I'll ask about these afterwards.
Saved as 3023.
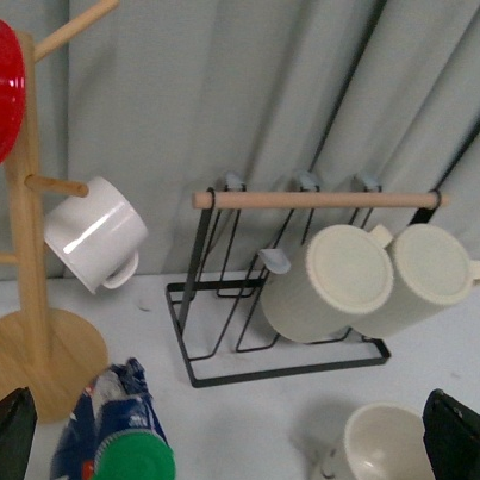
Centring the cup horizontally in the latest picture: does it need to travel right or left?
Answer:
right
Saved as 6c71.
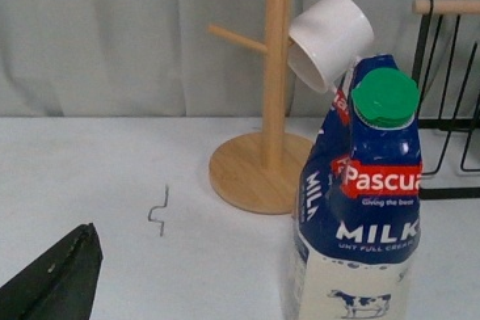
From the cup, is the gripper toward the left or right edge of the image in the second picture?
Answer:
left
